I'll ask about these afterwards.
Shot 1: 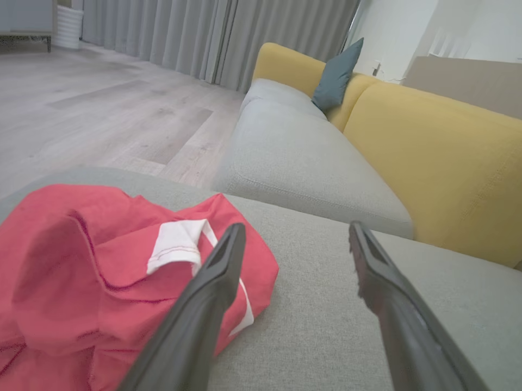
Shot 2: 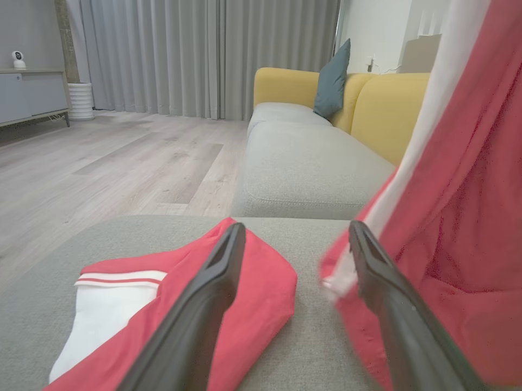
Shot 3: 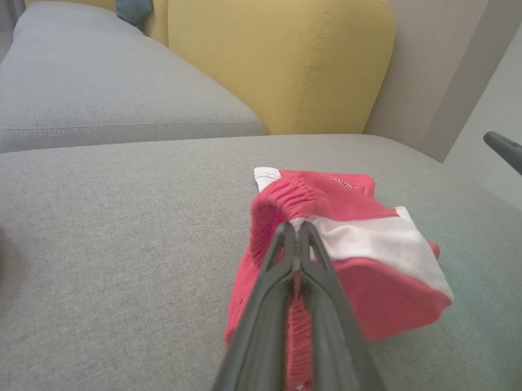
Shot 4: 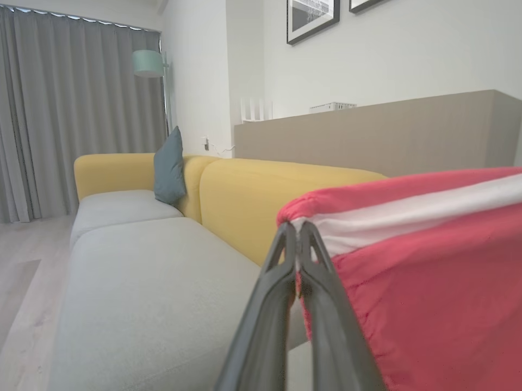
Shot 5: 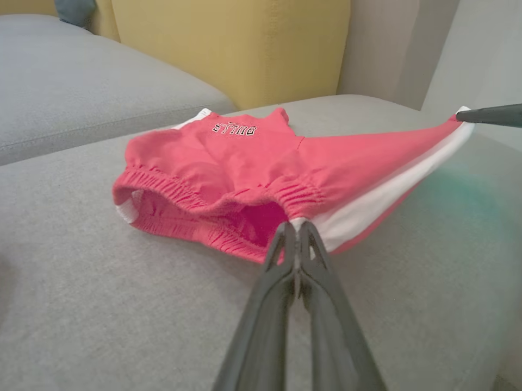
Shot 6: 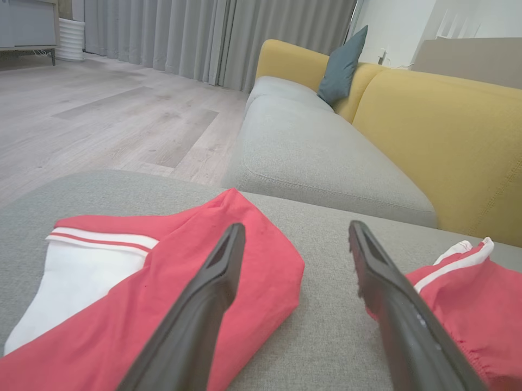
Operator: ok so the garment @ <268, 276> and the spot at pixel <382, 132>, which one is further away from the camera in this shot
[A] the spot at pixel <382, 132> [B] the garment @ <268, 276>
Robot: A
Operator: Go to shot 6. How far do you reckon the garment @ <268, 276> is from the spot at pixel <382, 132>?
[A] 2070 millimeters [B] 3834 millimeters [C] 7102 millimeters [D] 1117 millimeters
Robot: D
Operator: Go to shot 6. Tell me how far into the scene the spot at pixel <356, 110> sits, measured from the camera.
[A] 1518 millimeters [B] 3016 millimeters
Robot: A
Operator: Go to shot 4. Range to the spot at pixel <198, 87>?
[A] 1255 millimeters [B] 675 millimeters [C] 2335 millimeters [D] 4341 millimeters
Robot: C
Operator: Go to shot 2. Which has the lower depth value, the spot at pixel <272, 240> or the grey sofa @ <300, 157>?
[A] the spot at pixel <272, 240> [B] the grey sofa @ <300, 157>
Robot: A
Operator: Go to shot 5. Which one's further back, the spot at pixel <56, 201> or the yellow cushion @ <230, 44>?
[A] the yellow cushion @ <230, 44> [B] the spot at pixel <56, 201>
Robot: A
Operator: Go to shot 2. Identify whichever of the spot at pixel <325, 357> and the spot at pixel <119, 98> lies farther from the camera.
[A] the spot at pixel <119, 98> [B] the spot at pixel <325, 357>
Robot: A
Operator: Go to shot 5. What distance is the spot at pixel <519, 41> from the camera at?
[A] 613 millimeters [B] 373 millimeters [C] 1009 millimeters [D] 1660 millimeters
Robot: A
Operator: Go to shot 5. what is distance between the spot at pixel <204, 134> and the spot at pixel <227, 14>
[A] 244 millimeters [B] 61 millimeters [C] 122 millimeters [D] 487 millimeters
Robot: D
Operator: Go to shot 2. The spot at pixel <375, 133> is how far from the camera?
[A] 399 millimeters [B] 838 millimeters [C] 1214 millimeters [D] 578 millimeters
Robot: C
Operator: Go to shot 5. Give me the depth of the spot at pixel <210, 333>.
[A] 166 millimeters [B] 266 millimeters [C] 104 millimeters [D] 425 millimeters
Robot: A
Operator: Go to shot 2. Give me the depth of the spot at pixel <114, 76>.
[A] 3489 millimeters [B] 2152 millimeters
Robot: A
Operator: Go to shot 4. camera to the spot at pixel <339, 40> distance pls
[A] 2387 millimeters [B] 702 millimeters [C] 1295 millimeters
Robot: C
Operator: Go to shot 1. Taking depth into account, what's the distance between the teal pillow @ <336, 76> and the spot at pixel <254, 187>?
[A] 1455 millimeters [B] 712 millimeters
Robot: A
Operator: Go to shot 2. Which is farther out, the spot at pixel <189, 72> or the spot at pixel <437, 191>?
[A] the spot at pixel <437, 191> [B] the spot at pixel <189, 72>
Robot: B
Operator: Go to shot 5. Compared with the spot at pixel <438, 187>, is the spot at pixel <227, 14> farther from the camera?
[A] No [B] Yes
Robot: B
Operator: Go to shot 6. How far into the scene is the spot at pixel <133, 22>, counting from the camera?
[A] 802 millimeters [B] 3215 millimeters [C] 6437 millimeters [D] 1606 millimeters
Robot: B
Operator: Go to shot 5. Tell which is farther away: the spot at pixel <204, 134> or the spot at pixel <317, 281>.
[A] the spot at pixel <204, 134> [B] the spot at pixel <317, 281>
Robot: A
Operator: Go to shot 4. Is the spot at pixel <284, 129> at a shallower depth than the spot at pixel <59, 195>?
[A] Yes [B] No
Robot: A
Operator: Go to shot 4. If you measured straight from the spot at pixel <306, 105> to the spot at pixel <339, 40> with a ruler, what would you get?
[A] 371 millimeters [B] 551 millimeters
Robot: A
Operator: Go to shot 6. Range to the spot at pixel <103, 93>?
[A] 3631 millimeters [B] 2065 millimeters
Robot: B
